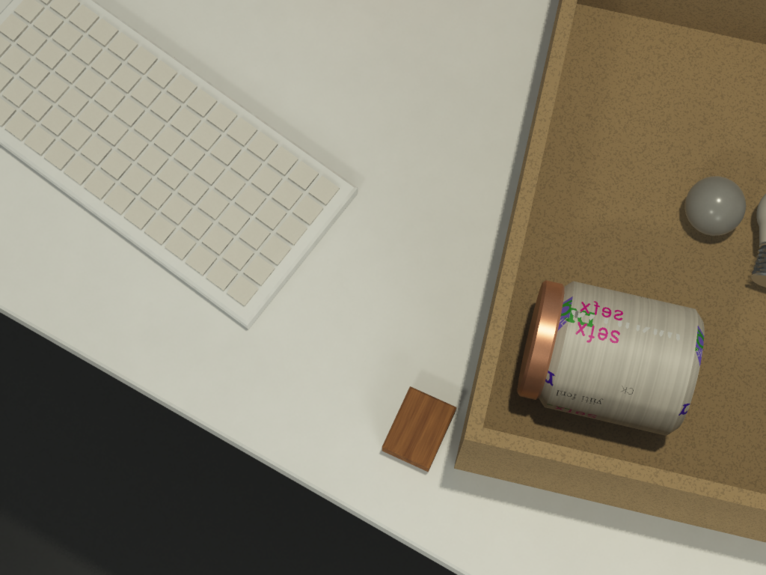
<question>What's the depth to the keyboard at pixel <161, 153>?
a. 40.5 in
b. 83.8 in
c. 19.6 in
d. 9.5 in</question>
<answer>a</answer>
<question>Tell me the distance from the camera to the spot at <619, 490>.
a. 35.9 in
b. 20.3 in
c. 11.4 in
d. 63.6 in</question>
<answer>a</answer>
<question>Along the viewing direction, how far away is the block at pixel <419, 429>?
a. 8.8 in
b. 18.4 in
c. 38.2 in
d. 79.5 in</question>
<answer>c</answer>
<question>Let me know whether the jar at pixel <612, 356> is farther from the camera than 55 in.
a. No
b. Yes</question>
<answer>a</answer>
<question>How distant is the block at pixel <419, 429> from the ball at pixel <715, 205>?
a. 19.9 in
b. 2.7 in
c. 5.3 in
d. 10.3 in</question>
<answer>d</answer>
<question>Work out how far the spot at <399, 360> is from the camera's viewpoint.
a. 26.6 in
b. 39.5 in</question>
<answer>b</answer>
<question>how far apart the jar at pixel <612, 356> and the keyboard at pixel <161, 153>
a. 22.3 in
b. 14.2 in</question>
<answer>b</answer>
